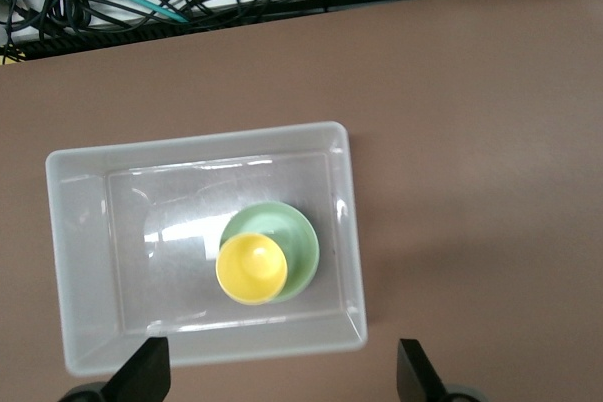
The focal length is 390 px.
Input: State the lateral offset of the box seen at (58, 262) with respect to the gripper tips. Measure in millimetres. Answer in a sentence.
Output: Compared with the fingertips, the box seen at (58, 262) sits off to the side by 266 millimetres to the left.
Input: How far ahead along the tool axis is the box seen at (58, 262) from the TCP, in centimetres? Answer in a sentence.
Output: To be level with the box seen at (58, 262), the gripper must still advance 26.0 centimetres.
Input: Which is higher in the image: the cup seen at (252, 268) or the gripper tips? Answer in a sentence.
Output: In the image, the cup seen at (252, 268) appears higher than the gripper tips.
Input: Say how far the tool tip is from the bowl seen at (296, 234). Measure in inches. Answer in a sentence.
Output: The Euclidean distance from the gripper fingertips to the bowl seen at (296, 234) is 12.3 inches.
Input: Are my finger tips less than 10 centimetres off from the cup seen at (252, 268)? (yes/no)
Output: no
